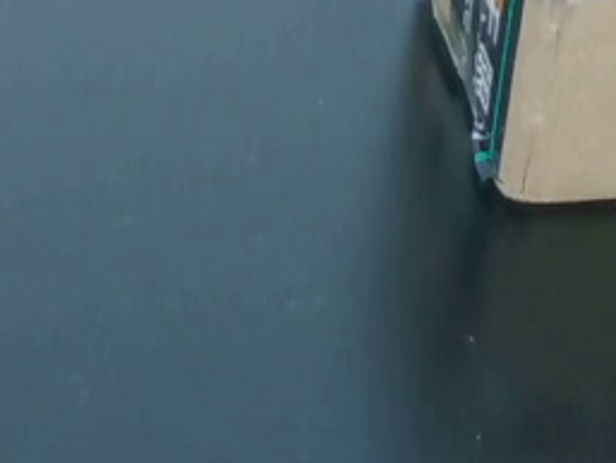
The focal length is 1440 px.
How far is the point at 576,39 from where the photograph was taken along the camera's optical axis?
315 mm

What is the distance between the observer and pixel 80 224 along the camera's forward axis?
344mm

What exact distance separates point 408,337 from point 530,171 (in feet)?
0.178

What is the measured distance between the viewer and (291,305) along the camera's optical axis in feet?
1.060

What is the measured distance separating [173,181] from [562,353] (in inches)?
4.17

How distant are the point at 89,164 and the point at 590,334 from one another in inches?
5.15

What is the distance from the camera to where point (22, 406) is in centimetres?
30.0

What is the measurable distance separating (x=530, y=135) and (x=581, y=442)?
0.076 m

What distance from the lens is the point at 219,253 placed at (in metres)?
0.336

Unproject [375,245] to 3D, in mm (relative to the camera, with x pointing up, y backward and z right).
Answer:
(-3, -339, 16)

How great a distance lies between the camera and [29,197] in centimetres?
35.1

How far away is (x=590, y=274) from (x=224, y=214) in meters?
0.088

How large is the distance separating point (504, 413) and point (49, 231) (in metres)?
0.116

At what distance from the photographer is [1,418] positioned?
297 millimetres

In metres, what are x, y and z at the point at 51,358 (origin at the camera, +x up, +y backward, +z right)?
(-0.027, -0.310, -0.055)

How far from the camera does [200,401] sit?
30.1 cm

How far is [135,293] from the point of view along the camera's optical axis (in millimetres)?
325

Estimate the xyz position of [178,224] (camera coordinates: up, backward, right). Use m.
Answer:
(0.002, -0.344, -0.031)
